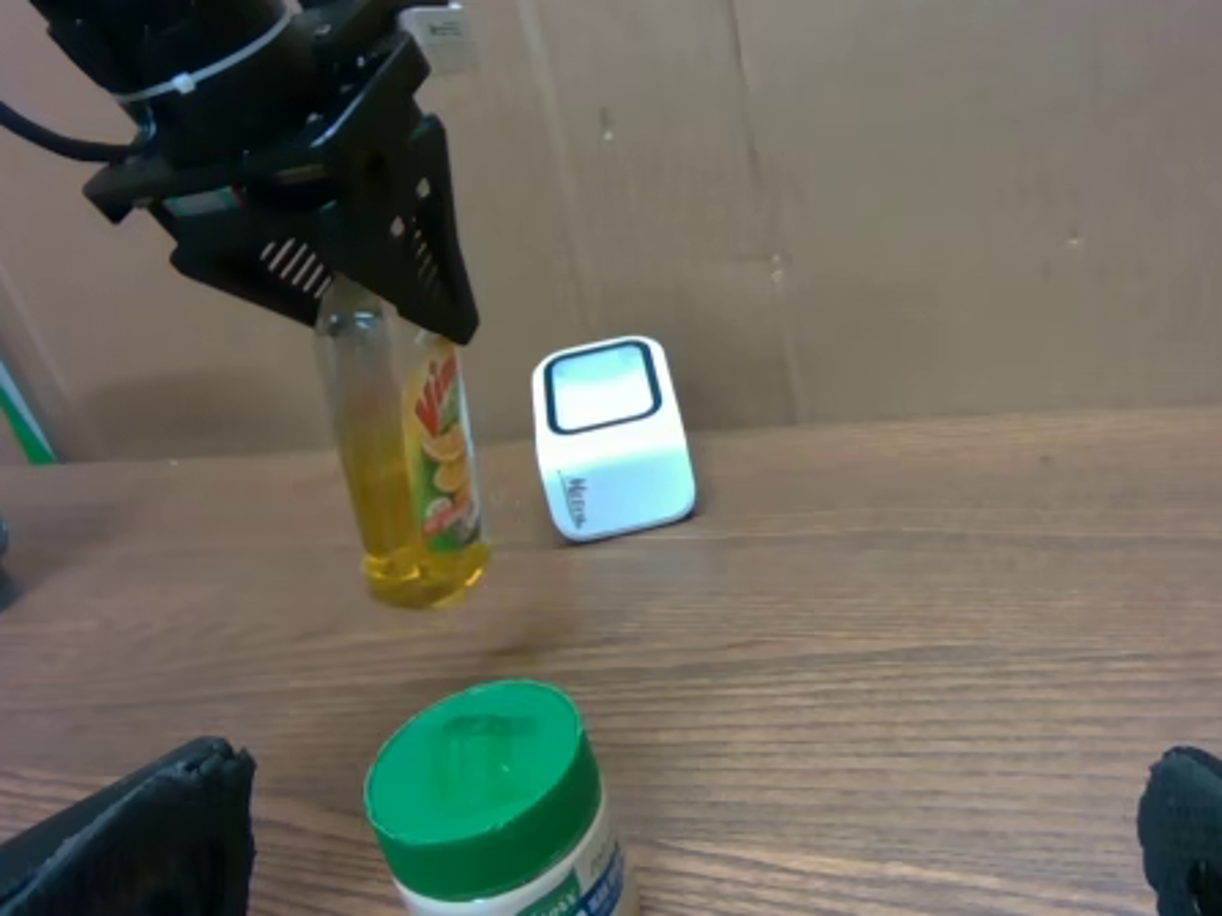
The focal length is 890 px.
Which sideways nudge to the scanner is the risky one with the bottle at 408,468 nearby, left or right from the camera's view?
left
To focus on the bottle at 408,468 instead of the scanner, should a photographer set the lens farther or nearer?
nearer
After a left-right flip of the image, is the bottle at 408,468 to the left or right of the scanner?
right
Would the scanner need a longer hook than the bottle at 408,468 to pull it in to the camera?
yes
